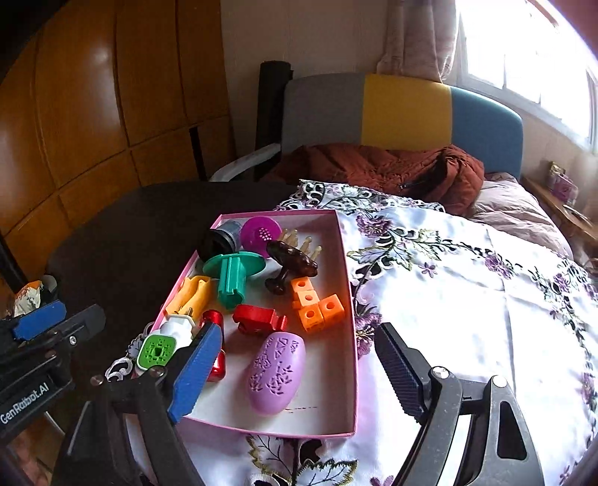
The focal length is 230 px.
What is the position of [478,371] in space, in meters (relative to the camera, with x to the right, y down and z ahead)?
(0.184, 0.112, 0.159)

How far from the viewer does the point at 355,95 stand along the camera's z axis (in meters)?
0.759

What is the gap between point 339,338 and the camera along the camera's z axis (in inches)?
8.12

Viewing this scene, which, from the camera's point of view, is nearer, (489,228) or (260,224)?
(260,224)

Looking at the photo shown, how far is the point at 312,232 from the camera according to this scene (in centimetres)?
34.8

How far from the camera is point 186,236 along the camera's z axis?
1.260 feet

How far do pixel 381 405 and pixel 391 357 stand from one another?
0.334 ft

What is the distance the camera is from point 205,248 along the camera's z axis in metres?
0.283

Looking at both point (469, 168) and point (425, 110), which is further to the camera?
point (425, 110)

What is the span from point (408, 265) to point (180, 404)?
294 mm

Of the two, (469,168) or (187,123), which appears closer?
(469,168)

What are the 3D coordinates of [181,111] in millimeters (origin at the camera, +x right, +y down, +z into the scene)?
(-606, -786, 900)

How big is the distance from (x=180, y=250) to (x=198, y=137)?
1026 mm

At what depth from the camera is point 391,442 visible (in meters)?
0.126

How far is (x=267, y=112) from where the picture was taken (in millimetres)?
991

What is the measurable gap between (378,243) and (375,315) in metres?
0.136

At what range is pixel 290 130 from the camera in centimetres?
94.4

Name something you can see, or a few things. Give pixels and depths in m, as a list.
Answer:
- white flowered cloth (467, 299): 0.232 m
- red clip (258, 318): 0.195 m
- pink tray (351, 337): 0.183 m
- white-and-green plug (165, 344): 0.162 m
- purple oval case (277, 370): 0.158 m
- rust-brown jacket (374, 168): 0.679 m
